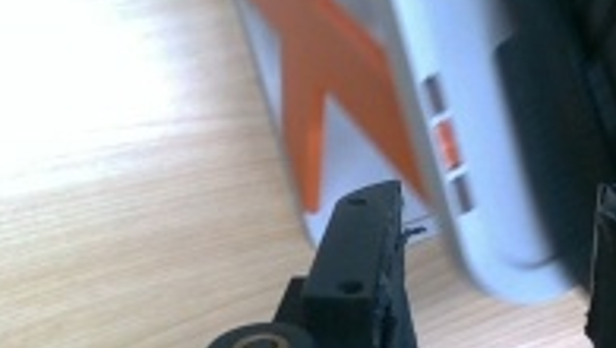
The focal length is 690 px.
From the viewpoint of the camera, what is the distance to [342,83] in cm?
23.0

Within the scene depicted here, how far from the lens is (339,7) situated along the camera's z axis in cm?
22.0

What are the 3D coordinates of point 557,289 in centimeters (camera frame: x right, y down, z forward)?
(6.8, 3.1, 17.8)

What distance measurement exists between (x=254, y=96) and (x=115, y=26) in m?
0.065

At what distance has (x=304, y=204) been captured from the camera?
0.324 metres

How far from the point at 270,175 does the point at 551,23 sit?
0.636 ft

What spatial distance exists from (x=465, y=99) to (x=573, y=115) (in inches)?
1.08

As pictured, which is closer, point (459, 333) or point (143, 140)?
point (143, 140)

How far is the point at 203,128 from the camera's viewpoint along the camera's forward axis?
331mm

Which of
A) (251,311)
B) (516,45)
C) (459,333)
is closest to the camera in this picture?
(516,45)

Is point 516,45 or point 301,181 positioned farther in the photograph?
point 301,181

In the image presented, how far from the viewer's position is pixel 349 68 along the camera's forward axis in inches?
8.70

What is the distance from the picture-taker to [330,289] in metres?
0.080

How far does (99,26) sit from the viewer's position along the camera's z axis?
12.69 inches

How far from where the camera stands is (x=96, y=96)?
321 mm

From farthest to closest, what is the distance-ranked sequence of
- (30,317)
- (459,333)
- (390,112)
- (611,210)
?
(459,333) → (30,317) → (390,112) → (611,210)

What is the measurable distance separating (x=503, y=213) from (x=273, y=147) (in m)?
0.177

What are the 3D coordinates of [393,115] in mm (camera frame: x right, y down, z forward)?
(25, -17, 201)

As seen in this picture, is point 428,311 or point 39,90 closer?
point 39,90

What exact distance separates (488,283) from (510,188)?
0.026 metres

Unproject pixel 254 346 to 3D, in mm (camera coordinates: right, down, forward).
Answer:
(-6, 19, 76)

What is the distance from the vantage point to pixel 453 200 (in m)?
0.173

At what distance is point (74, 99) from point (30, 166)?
3.3 centimetres
